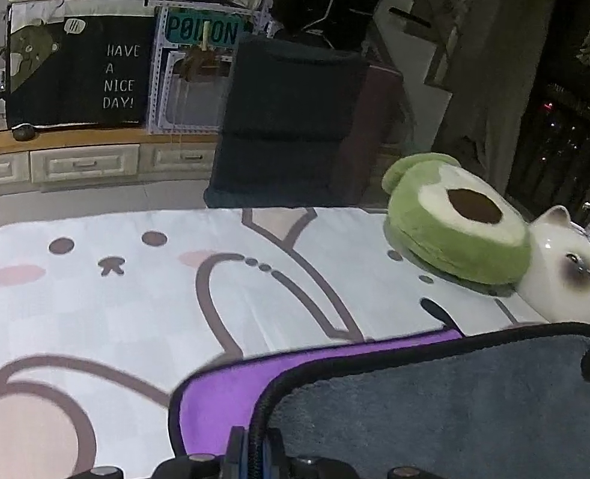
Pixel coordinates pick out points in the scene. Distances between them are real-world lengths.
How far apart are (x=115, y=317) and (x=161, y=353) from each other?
5.1 cm

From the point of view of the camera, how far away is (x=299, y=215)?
1.666 feet

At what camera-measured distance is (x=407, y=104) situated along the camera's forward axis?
89.64 inches

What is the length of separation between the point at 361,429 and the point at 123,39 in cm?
185.6

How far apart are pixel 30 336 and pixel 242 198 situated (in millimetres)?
894

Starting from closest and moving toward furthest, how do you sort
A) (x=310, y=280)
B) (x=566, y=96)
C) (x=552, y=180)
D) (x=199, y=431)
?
(x=199, y=431) → (x=310, y=280) → (x=566, y=96) → (x=552, y=180)

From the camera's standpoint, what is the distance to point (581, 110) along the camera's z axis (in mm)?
2418

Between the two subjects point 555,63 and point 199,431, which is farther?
point 555,63

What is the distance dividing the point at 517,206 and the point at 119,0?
8.714 feet

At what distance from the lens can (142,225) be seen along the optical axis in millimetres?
419

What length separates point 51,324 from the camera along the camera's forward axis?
292 mm

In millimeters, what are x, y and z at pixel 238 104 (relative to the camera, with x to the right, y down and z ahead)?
(-126, -324, 1029)

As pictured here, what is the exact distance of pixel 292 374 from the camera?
0.156 meters

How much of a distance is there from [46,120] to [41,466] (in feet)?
6.013

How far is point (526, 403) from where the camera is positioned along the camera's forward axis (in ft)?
0.716

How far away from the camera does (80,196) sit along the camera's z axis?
1768 mm

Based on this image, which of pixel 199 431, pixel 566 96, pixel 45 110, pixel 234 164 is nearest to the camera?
pixel 199 431

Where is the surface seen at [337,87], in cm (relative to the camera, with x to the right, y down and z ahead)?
(11.4, -40.5, 113.6)

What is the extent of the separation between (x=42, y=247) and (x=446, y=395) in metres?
0.350

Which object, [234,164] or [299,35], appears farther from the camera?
[299,35]

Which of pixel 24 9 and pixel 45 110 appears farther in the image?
pixel 45 110

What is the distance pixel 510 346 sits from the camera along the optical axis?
215 mm

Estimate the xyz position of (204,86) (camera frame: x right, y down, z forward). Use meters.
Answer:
(-0.366, -0.668, 1.818)
